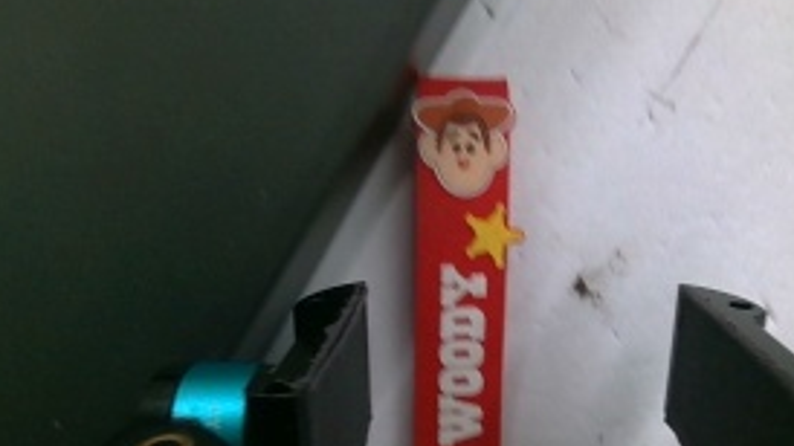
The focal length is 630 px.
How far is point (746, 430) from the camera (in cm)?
7.9
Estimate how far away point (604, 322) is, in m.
0.12
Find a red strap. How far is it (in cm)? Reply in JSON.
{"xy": [462, 108], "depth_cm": 10.7}
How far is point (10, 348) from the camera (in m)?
0.11
